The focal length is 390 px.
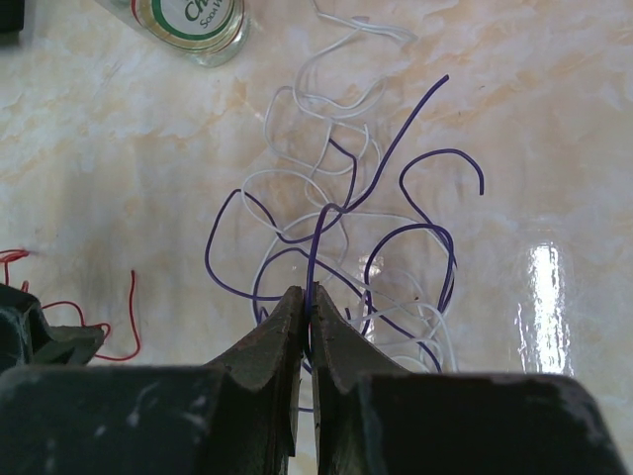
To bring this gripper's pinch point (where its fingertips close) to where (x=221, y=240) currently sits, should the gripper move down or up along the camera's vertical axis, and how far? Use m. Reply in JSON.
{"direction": "up", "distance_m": 0.020}

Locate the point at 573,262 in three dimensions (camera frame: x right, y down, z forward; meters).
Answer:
(0.126, 0.011, 0.188)

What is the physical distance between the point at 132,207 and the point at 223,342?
120mm

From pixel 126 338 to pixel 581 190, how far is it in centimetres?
29.4

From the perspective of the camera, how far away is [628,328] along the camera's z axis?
0.18 metres

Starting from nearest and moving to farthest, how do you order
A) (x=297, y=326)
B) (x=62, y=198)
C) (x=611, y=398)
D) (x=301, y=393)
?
(x=297, y=326) → (x=611, y=398) → (x=301, y=393) → (x=62, y=198)

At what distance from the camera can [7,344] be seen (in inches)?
6.25

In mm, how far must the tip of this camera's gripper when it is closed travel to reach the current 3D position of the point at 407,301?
85

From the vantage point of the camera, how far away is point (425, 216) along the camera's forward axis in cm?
21.2

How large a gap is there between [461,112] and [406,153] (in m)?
0.04

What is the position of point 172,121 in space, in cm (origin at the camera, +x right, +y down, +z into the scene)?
(-10.1, -8.4, 27.1)

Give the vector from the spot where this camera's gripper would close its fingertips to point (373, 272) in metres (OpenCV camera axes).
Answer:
(0.036, -0.002, 0.071)

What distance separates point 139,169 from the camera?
278mm

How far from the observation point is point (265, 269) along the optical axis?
242 mm

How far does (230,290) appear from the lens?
0.25 meters

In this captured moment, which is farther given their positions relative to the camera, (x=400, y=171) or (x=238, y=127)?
(x=238, y=127)

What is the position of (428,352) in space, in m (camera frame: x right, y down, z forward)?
(0.060, 0.060, 0.208)

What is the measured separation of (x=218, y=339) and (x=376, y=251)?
117mm

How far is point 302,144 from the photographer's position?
0.782 ft

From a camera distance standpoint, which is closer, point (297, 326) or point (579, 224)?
point (297, 326)

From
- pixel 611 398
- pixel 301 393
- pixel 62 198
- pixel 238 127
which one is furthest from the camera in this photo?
pixel 62 198

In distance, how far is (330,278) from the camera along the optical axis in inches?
8.97

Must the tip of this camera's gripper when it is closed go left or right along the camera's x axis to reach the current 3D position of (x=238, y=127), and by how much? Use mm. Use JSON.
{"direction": "left", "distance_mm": 47}

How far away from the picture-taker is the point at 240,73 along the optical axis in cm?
25.5

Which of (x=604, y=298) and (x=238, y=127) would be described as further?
(x=238, y=127)

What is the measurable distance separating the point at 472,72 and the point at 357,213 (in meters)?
0.10

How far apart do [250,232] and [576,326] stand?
0.606ft
